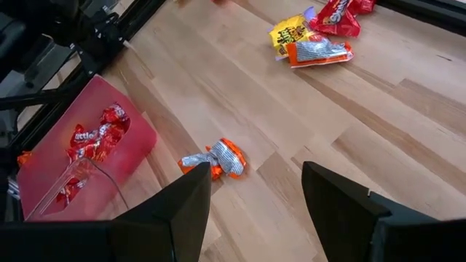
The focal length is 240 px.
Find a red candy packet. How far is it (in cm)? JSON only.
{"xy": [333, 22], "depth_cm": 31.6}
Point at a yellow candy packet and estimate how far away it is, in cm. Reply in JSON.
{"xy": [292, 31], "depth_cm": 35.0}
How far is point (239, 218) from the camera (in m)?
0.301
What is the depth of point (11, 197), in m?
0.545
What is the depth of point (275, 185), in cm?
29.6
